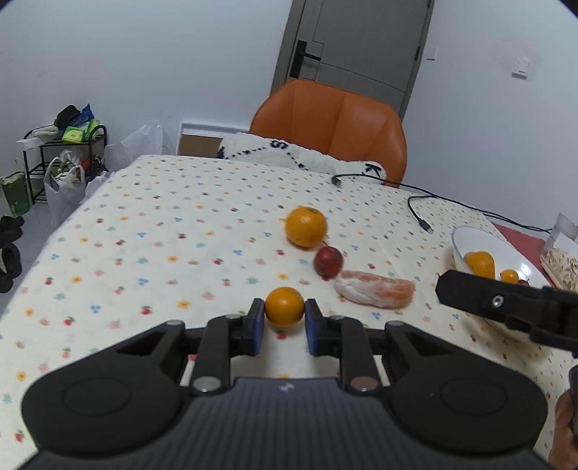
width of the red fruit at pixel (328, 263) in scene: 1 in.
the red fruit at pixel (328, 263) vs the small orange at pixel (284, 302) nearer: The small orange.
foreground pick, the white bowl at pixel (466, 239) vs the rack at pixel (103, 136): The white bowl.
